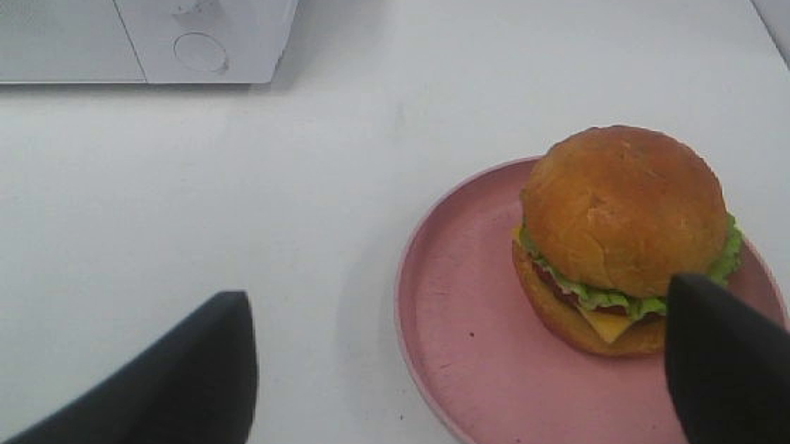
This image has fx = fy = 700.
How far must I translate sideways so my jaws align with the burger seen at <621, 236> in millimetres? Approximately 79 mm to the right.
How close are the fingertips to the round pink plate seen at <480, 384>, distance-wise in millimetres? Around 270 mm, I'd say.
